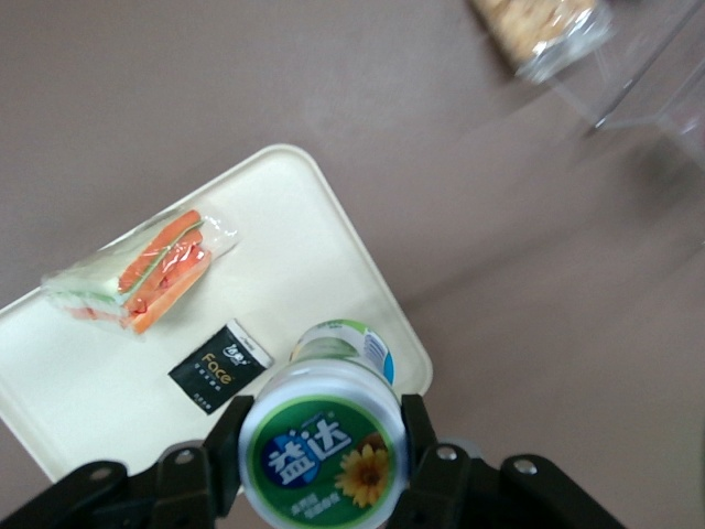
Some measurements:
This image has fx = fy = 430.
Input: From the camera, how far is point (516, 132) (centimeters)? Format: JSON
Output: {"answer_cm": 37}
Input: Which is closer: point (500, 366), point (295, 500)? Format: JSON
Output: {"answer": "point (295, 500)"}
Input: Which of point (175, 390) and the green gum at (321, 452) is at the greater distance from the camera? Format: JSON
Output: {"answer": "point (175, 390)"}
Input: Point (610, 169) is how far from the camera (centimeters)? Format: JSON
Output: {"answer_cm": 37}
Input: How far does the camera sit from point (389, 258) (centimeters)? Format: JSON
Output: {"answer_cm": 39}
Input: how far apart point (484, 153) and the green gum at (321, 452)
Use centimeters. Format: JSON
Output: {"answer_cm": 31}
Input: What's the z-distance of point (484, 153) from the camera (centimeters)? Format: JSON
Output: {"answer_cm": 37}
